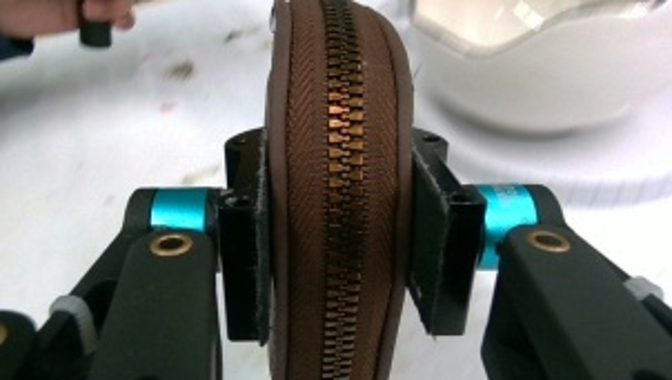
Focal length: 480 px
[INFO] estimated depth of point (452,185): 0.092m.
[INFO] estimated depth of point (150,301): 0.061m.
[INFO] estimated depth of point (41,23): 0.337m.
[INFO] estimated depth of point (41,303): 0.225m.
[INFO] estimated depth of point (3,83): 0.424m.
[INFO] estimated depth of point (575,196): 0.240m.
